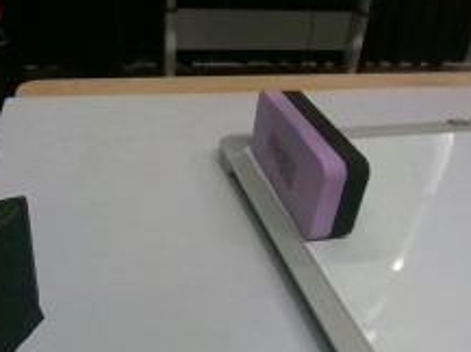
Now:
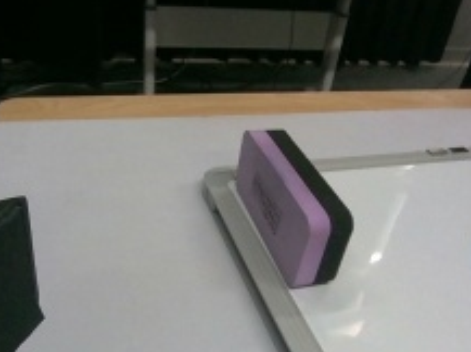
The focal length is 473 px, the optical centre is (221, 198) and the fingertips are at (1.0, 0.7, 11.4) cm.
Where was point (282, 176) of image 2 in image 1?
[297, 129]
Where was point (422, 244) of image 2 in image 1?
[443, 205]
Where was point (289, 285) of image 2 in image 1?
[305, 237]
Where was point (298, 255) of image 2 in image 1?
[313, 203]
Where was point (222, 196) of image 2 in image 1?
[238, 160]
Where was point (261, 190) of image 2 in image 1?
[276, 147]
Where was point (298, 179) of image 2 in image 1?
[313, 131]
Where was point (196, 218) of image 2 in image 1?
[212, 181]
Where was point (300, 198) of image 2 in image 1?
[315, 147]
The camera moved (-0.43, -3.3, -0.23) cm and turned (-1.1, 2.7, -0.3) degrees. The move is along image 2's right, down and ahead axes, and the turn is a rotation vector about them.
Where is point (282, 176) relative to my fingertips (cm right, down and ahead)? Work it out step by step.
Match in image 1: (297, 129)
Lens distortion: small
Corrected for the turn = (297, 129) rotated by (1.1, -2.7, 0.3) degrees = (275, 121)
Parallax in y = 121 - 176 = -55 px
Pixels from centre = 121 - 198 = -77 px
Depth = (focal length * move down - pixels from centre * move ahead) / parallax = (473 * (-3.3) - (-77) * (-0.23)) / (-55) = (-1560.9 - 17.71) / (-55) = -1578.61 / (-55) = 28.7 cm
Right of the camera = (x - centre x) * depth / focal length = (282 - 221) * 28.7 / 473 = 3.7 cm
Down from the camera = (y - centre y) * depth / focal length = (176 - 198) * 28.7 / 473 = -1.3 cm
From the fingertips = (right, down, depth) - fingertips = (3.7, -1.3, 28.7) - (1.0, 0.7, 11.4) = (2.7, -2.0, 17.3) cm
If I closed now, would that point be between the fingertips? no
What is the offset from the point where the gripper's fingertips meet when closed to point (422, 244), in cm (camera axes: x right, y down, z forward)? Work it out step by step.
Match in image 1: (443, 205)
Lens distortion: small
Corrected for the turn = (443, 205) rotated by (1.1, -2.7, 0.3) degrees = (416, 197)
Parallax in y = 197 - 244 = -47 px
Pixels from centre = 197 - 198 = -1 px
Depth = (focal length * move down - pixels from centre * move ahead) / parallax = (473 * (-3.3) - (-1) * (-0.23)) / (-47) = (-1560.9 - 0.23) / (-47) = -1561.13 / (-47) = 33.2 cm
Right of the camera = (x - centre x) * depth / focal length = (422 - 221) * 33.2 / 473 = 14.1 cm
Down from the camera = (y - centre y) * depth / focal length = (244 - 198) * 33.2 / 473 = 3.2 cm
From the fingertips = (right, down, depth) - fingertips = (14.1, 3.2, 33.2) - (1.0, 0.7, 11.4) = (13.1, 2.5, 21.8) cm
If I closed now, would that point be between the fingertips? no
